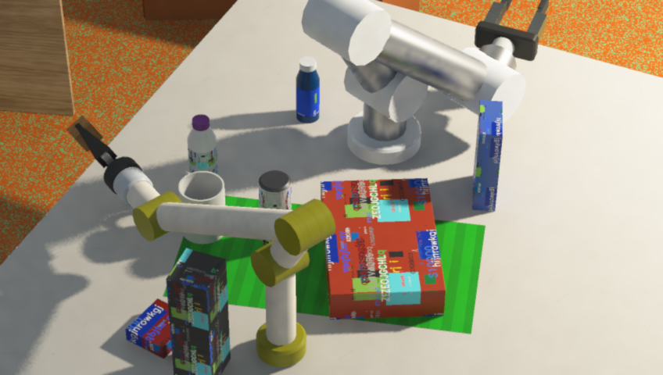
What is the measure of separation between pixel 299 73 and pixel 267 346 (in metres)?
0.61

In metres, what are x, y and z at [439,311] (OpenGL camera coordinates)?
(0.172, -0.198, -2.579)

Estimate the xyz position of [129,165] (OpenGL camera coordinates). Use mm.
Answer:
(-331, 36, -2645)

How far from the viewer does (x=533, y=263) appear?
267.9cm

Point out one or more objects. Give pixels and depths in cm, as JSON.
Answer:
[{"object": "bottle", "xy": [202, 146], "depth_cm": 275.4}]

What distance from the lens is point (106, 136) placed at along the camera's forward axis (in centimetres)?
388.0

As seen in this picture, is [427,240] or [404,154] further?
[404,154]

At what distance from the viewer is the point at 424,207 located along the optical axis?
8.846ft

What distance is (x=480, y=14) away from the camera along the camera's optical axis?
168.32 inches

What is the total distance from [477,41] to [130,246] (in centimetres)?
75.1

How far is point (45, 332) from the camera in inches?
100.45

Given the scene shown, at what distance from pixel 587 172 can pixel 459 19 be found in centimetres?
146.7

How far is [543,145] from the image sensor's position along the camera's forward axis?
2910 millimetres

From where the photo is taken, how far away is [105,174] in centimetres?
265.2

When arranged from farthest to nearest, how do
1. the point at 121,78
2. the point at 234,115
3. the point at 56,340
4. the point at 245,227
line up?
the point at 121,78, the point at 234,115, the point at 56,340, the point at 245,227

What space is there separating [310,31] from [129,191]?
395 mm

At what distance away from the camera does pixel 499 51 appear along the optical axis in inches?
113.07

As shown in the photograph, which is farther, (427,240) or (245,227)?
(427,240)
